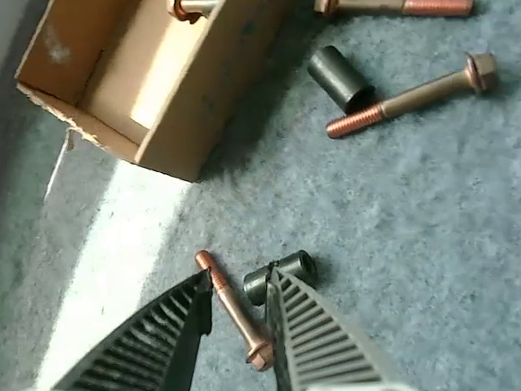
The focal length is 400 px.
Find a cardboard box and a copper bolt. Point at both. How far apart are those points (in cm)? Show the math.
Cardboard box: pixel (145, 82), depth ≈ 29.4 cm
Copper bolt: pixel (259, 354), depth ≈ 20.0 cm
Difference across the image ≈ 18.2 cm
Depth difference = 29.4 - 20.0 = 9.4 cm
Distance = √(difference across the image² + depth difference²) = √(18.2² + 9.4²) = 20.5 cm
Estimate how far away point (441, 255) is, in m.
0.178
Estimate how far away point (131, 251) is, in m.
0.278
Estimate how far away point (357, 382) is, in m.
0.081
